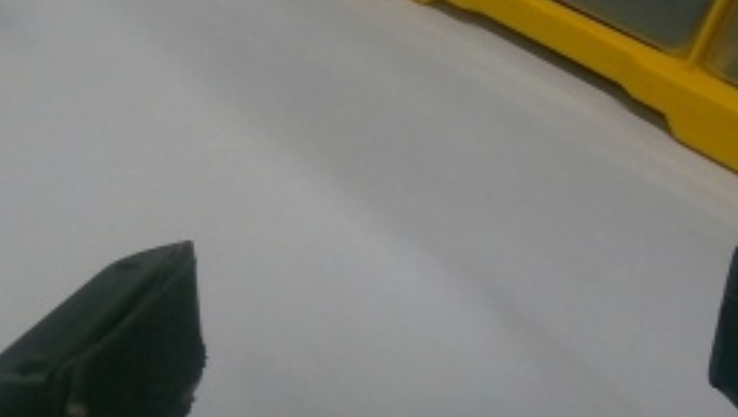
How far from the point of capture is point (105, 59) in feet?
0.90

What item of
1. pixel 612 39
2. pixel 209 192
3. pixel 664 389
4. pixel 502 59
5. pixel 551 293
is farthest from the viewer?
pixel 502 59

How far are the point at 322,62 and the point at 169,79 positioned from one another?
0.07 metres

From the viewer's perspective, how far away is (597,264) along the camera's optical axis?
205 mm

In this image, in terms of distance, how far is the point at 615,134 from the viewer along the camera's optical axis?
0.842ft

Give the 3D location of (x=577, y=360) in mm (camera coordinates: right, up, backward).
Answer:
(61, -44, -179)

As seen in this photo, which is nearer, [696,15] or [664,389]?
[664,389]

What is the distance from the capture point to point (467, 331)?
0.18 meters

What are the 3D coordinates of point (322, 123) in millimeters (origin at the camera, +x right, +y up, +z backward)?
(-18, 33, -251)

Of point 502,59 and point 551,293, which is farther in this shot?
point 502,59

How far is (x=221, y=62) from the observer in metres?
0.28

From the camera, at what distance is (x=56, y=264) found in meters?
0.19

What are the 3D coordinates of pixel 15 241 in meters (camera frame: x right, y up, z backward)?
(-0.110, -0.011, -0.200)

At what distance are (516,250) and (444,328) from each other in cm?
4.2

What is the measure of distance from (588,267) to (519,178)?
46 mm

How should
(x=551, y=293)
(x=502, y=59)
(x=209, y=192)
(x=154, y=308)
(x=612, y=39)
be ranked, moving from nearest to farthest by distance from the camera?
(x=154, y=308) < (x=551, y=293) < (x=209, y=192) < (x=612, y=39) < (x=502, y=59)

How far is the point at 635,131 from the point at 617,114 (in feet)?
0.04

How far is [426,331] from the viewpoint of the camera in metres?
0.18

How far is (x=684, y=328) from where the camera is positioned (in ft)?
0.62

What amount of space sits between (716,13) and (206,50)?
206 millimetres

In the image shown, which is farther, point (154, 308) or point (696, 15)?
point (696, 15)

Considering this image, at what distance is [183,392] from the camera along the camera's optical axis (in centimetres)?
8.6

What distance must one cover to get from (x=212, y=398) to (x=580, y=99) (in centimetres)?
19.7
